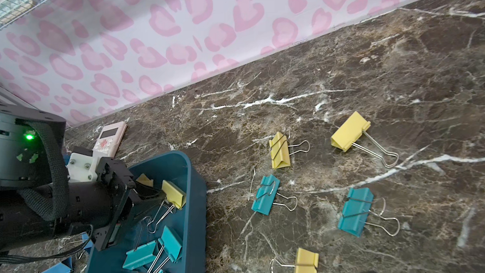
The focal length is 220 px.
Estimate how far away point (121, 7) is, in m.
0.44
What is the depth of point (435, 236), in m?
0.22
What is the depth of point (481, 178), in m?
0.23
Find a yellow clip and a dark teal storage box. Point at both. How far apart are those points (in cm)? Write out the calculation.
Yellow clip: at (355, 125), depth ≈ 29.9 cm
Dark teal storage box: at (110, 259), depth ≈ 32.3 cm
Gap in the image plane ≈ 40.1 cm
Depth gap = 32.3 - 29.9 = 2.4 cm
Straight-line distance = sqrt(gap in the image plane^2 + depth gap^2) = sqrt(40.1^2 + 2.4^2) = 40.2 cm
